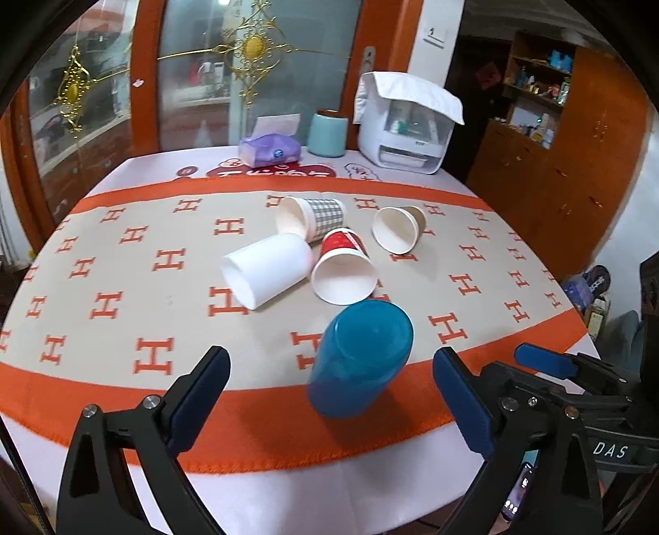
**Find which of the spot at (x=530, y=376) and the spot at (x=206, y=332) lies farther from the camera.**
The spot at (x=206, y=332)

**What's nearer the camera in this picture, the spot at (x=246, y=254) or the spot at (x=253, y=468)?**
The spot at (x=253, y=468)

**Depth estimate for the spot at (x=339, y=326), please. In mm, please.**
153 mm

**Give the depth of the spot at (x=464, y=406) relative to the camera. In mm, please.**
77 mm

**What's the distance from my viewpoint to the spot at (x=412, y=204) in mm?**
527 mm

**What distance separates the spot at (x=246, y=254) from the spot at (x=530, y=376) in mm?**
254 mm

